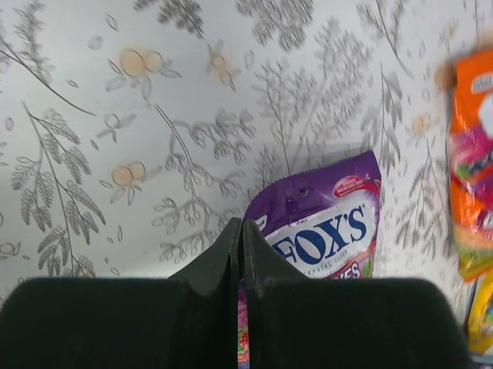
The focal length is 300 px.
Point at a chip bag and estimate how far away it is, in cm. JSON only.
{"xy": [471, 127], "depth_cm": 21.7}
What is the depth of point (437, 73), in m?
0.209
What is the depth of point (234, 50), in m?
0.160
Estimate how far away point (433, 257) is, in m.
0.262
